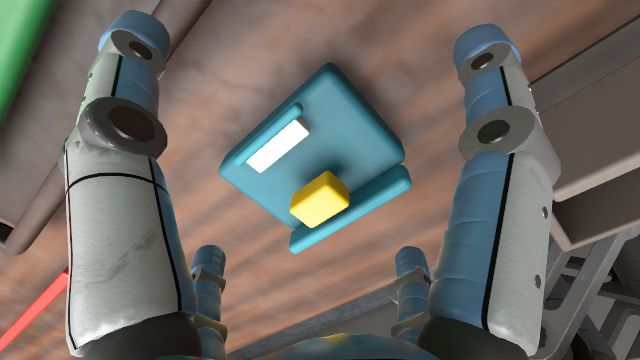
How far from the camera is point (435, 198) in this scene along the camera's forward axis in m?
0.25

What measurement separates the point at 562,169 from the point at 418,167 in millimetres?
100

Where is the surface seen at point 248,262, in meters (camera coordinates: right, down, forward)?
(-0.075, 0.086, 0.313)

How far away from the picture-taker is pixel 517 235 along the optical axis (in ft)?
0.15

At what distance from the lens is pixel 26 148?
211 millimetres

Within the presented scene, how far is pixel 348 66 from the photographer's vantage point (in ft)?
0.61

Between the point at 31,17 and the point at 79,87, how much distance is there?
50 millimetres

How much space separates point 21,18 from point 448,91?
22.6 centimetres

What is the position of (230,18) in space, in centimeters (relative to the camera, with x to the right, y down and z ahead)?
(-5.2, -9.3, 17.3)

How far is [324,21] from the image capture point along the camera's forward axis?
17.1 centimetres

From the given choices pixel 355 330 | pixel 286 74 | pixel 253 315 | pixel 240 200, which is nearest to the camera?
pixel 286 74

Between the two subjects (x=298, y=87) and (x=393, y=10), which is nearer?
(x=393, y=10)

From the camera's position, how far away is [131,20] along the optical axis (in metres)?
0.08

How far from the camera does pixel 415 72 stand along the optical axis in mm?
186

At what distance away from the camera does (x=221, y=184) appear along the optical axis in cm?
25.0

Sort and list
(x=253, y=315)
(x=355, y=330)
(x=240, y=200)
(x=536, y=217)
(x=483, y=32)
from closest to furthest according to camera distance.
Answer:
(x=536, y=217), (x=483, y=32), (x=240, y=200), (x=253, y=315), (x=355, y=330)

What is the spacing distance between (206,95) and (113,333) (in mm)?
185

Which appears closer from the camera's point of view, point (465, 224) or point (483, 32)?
point (465, 224)

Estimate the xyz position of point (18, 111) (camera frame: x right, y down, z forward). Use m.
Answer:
(-0.195, -0.044, 0.194)

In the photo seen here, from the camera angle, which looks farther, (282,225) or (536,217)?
(282,225)

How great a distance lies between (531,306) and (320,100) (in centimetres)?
14.7

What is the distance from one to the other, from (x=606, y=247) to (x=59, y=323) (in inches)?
27.19

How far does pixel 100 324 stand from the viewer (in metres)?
0.04
